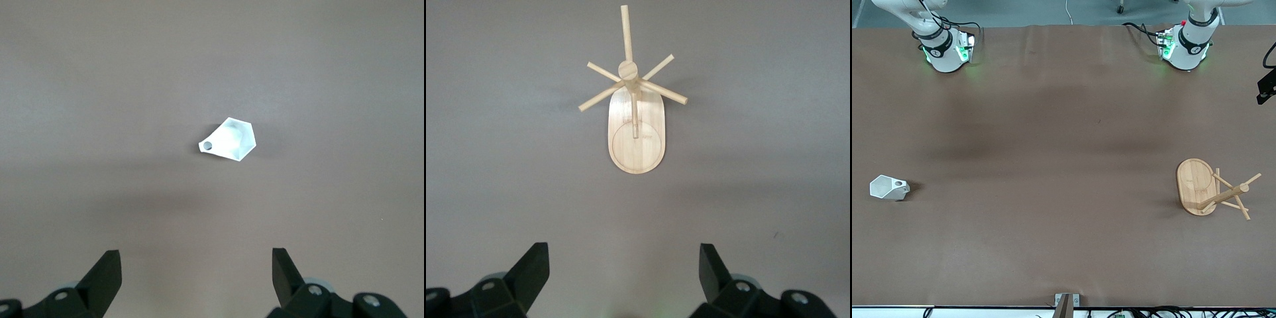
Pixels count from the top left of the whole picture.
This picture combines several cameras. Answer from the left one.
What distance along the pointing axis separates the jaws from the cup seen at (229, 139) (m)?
Approximately 0.391 meters.
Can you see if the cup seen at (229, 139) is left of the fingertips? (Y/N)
N.
